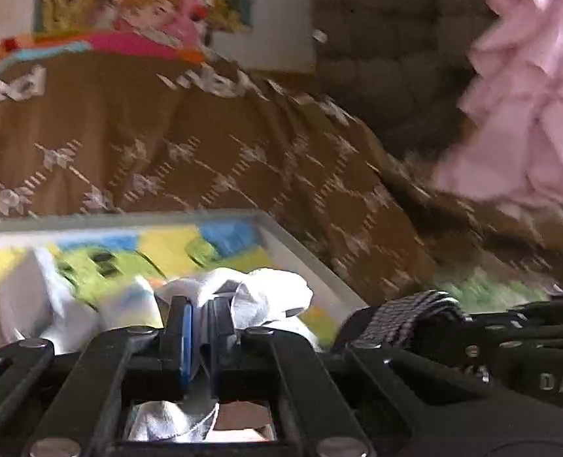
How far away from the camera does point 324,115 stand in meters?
0.74

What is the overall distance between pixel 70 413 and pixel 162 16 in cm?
110.0

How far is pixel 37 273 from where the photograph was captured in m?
0.29

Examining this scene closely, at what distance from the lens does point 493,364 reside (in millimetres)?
137

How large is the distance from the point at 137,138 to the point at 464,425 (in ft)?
1.89

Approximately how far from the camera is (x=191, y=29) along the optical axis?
1.05m

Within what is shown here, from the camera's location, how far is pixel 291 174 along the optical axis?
62.7 centimetres

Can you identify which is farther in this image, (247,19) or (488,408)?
(247,19)

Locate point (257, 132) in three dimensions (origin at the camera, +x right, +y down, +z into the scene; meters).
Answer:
(-0.032, -0.134, 0.679)

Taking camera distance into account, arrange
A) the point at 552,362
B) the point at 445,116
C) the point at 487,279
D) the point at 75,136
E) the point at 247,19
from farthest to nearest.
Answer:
1. the point at 247,19
2. the point at 445,116
3. the point at 75,136
4. the point at 487,279
5. the point at 552,362

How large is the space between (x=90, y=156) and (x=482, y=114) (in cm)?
55.2

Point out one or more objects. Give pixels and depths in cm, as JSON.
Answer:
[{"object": "brown blanket", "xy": [129, 160], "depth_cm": 56.4}]

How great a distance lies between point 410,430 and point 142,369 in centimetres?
5.4

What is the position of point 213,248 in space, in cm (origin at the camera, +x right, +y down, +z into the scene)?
(-7.3, 2.2, 52.6)

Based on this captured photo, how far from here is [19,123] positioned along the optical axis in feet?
1.76

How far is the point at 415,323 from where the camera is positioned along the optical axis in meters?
0.19

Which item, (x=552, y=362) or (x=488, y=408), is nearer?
(x=488, y=408)

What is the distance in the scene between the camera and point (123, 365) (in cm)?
8.8
